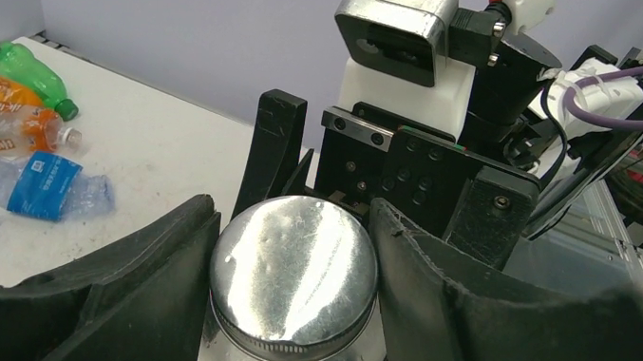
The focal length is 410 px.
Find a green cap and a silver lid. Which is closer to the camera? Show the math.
Green cap: at (66, 109), depth ~ 64.9 cm
Silver lid: at (294, 264), depth ~ 12.5 cm
Comparison: 12.5 < 64.9
Answer: silver lid
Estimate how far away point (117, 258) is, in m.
0.09
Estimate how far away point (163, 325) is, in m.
0.09
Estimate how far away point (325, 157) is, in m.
0.21
